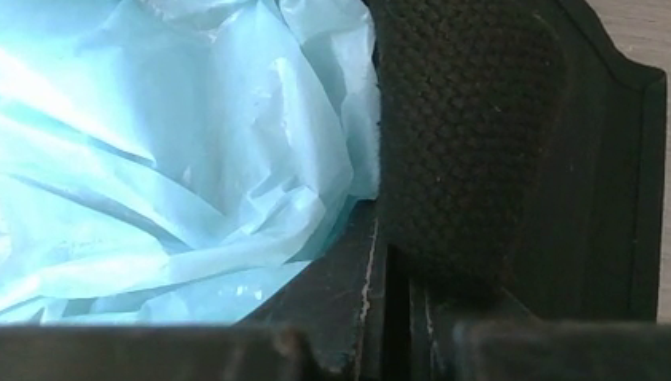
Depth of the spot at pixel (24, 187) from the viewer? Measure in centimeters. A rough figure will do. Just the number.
15

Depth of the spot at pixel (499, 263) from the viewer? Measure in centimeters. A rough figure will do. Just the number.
9

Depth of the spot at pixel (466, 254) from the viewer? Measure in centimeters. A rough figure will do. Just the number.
9

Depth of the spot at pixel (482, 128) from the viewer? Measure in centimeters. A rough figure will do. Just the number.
9

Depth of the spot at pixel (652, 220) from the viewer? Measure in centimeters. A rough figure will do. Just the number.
34

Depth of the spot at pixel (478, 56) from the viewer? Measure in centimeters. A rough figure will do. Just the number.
9

